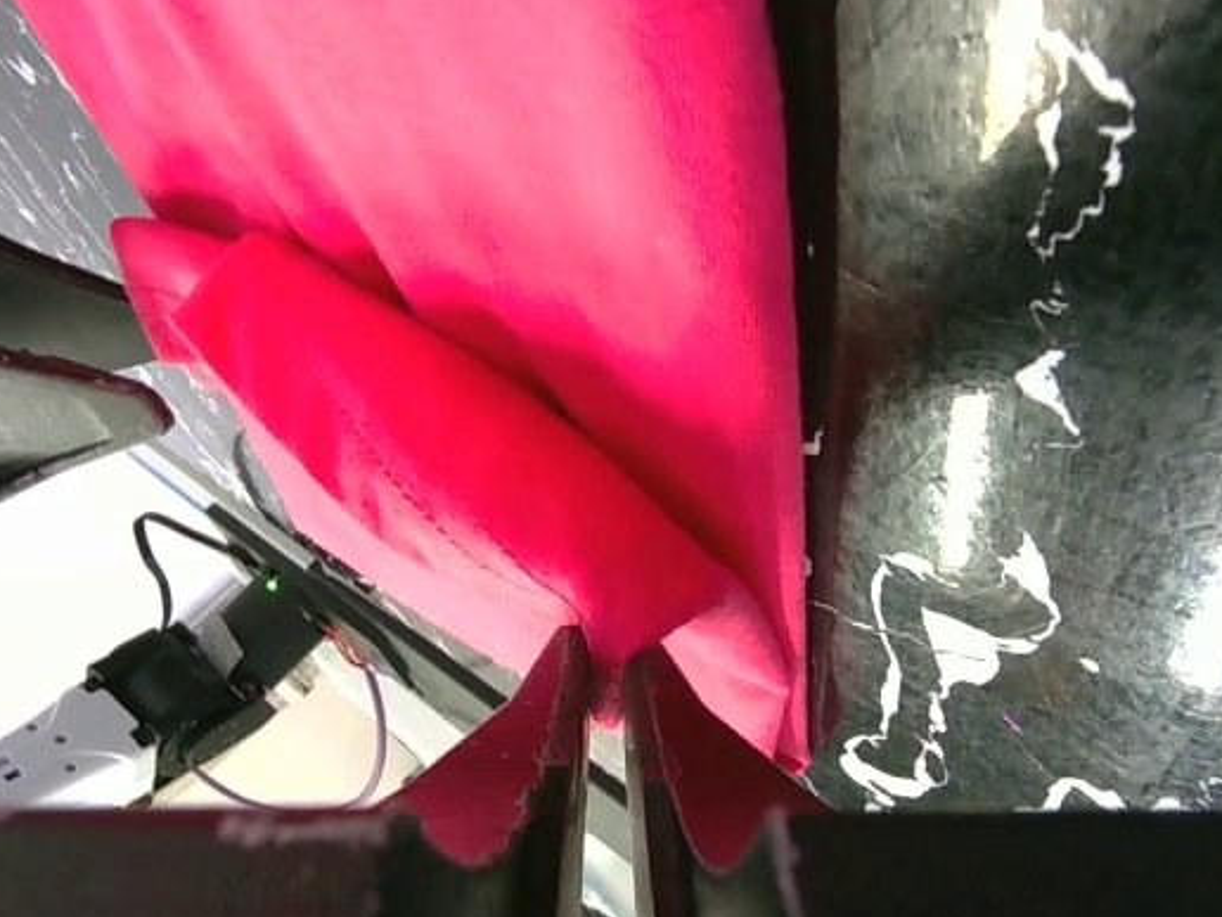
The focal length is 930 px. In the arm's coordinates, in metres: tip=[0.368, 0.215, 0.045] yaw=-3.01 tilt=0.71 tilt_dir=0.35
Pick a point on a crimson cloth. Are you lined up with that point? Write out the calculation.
Crimson cloth: pixel (467, 238)
Going straight down, the gripper lands at: (702, 535)
Gap right in the picture ≈ -0.046 m
Gap up in the picture ≈ 0.041 m
Picture right, in the arm's axes = (cos(yaw), sin(yaw)) = (cos(-3.01), sin(-3.01)) = (-0.991, -0.131)
Picture up, in the arm's axes = (-sin(yaw), cos(yaw)) = (0.131, -0.991)
Move = gap right · picture right + gap up · picture up = -0.046 · (-0.991, -0.131) + 0.041 · (0.131, -0.991) = (0.051, -0.035) m
Goal = tip + move = (0.368, 0.215) + (0.051, -0.035) = (0.419, 0.180) m
Length of the move = √(0.051² + (-0.035)²) = 0.062 m
Lined up (within 0.02 m)? 0.062 ≥ 0.02, so no
